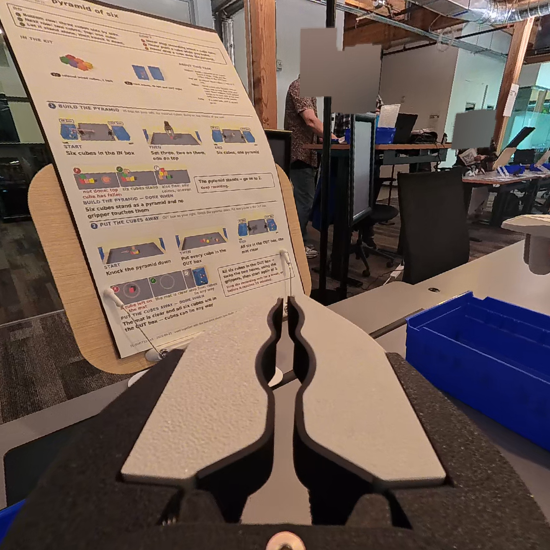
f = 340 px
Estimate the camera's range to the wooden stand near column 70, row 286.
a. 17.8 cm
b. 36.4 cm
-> b
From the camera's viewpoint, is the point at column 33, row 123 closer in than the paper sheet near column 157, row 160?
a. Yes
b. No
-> b
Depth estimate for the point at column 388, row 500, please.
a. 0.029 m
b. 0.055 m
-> b
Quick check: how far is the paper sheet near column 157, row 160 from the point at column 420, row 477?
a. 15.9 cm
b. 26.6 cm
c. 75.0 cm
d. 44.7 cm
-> d
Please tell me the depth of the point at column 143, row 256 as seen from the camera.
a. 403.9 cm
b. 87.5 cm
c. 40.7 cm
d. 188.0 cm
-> c
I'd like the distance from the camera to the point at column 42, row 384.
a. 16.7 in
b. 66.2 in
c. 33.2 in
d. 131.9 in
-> b
